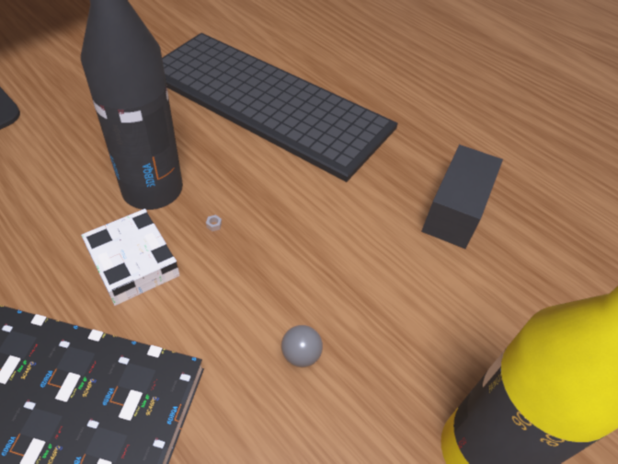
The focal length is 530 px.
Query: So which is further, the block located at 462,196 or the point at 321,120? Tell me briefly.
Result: The point at 321,120, by depth.
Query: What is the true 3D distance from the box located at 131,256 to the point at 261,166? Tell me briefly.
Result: Looks like 215 millimetres.
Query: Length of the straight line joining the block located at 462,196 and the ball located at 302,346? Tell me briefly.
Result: About 251 millimetres.
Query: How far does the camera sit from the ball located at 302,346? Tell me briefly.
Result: Roughly 483 millimetres.
